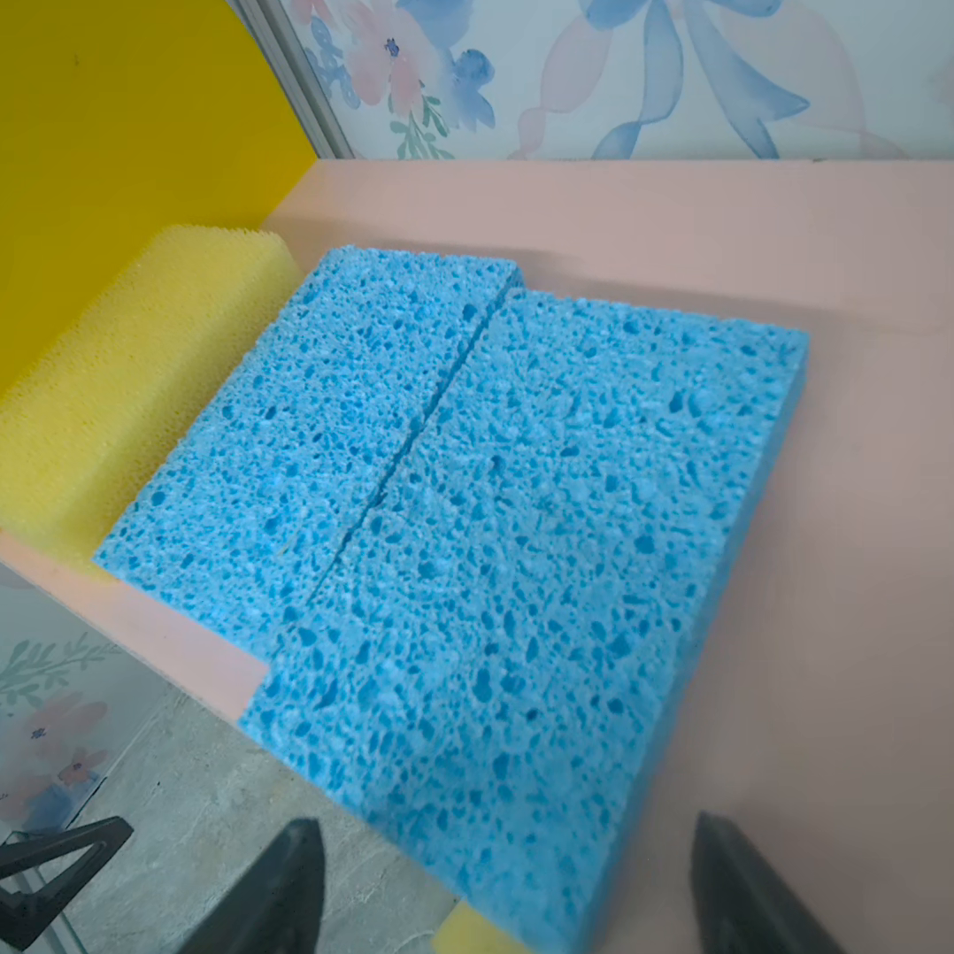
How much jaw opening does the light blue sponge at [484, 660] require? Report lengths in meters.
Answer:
approximately 0.076 meters
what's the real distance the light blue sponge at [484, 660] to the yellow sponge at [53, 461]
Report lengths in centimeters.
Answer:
approximately 14.0 centimeters
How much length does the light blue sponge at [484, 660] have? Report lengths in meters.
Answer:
approximately 0.119 meters
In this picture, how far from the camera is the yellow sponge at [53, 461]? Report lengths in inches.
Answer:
approximately 6.6 inches
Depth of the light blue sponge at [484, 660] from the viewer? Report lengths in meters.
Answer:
approximately 0.111 meters
